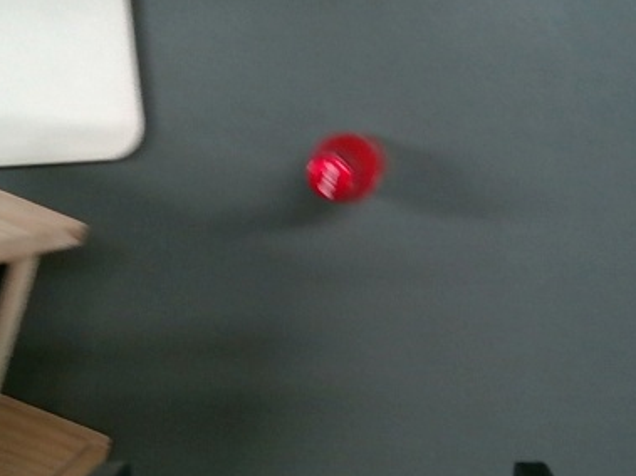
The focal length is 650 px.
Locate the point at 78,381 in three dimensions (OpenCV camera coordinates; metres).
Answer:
(-0.241, 0.145, 0.661)

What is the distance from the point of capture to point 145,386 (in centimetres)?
65.3

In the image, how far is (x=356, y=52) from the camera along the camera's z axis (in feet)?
1.881

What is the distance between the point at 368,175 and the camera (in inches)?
17.76

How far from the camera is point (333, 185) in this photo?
0.416 meters

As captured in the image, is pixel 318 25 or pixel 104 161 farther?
pixel 104 161

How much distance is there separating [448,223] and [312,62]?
189mm

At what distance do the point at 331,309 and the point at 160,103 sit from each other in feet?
0.813

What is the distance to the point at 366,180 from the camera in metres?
0.451

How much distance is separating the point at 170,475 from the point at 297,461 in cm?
13.4

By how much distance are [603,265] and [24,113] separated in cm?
55.5

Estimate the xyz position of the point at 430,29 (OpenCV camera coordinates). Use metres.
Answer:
(0.098, -0.182, 0.562)

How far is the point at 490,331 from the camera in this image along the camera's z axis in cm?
59.8

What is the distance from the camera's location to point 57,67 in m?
0.611

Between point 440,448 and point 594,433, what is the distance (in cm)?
14.9

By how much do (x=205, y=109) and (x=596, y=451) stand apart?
0.493 m

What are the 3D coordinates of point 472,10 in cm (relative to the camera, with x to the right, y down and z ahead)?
(13.4, -19.7, 55.5)

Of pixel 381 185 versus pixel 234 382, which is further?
pixel 234 382

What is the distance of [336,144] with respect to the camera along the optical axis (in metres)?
0.456

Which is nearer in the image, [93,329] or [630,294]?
[630,294]

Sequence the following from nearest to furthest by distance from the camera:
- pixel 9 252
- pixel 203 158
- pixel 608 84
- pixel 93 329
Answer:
pixel 9 252
pixel 608 84
pixel 203 158
pixel 93 329

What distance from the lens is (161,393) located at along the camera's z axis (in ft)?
2.137

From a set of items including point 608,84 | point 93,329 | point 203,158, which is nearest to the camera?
point 608,84
